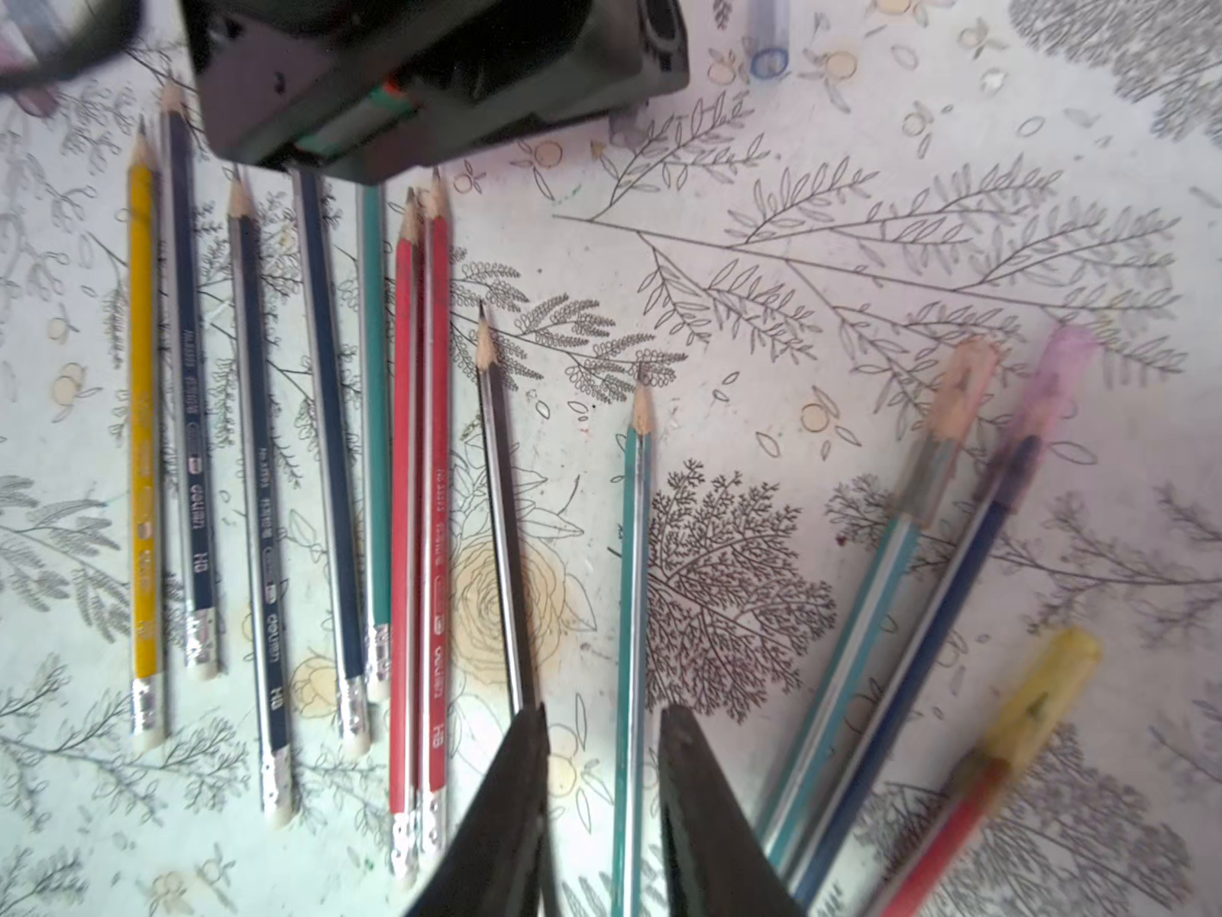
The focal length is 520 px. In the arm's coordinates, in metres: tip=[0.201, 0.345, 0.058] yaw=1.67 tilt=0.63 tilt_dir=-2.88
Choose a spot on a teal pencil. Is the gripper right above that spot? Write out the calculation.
Teal pencil: at (632, 594)
Spot straight below the gripper: (622, 681)
Gap right in the picture ~ 0.002 m
Gap up in the picture ~ 0.021 m
Picture right, in the arm's axes = (cos(yaw), sin(yaw)) = (cos(1.67), sin(1.67)) = (-0.099, 0.995)
Picture up, in the arm's axes = (-sin(yaw), cos(yaw)) = (-0.995, -0.099)
Move = gap right * picture right + gap up * picture up = 0.002 * (-0.099, 0.995) + 0.021 * (-0.995, -0.099) = (-0.021, 0.000) m
Target = tip + move = (0.201, 0.345) + (-0.021, 0.000) = (0.180, 0.345) m
Length of the move = sqrt((-0.021)**2 + 0.000**2) = 0.021 m
Lined up (within 0.02 m)? 0.021 >= 0.02, so no
